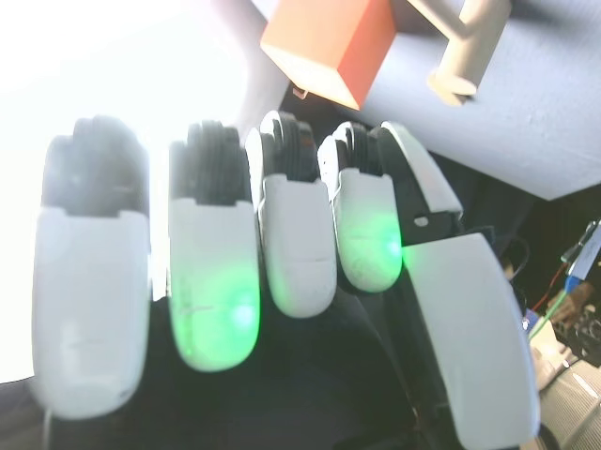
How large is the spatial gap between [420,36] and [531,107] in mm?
166

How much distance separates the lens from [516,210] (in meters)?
0.956

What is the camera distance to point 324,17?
29.4 centimetres

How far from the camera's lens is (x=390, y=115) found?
0.646 meters

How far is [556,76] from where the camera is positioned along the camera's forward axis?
0.281m

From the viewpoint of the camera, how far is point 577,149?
1.267 ft

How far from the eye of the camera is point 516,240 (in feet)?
3.251

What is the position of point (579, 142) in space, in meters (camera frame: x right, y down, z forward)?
(0.362, -0.130, 0.368)

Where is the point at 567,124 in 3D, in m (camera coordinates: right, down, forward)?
(0.326, -0.144, 0.347)

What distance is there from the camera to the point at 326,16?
29.4 centimetres

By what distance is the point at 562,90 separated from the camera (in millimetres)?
296

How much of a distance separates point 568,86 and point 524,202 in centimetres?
80.3

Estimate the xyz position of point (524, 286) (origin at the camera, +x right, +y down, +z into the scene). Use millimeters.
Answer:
(865, 175, 1129)

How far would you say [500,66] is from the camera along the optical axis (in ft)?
1.024

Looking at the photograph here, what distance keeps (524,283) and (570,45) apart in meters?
1.135
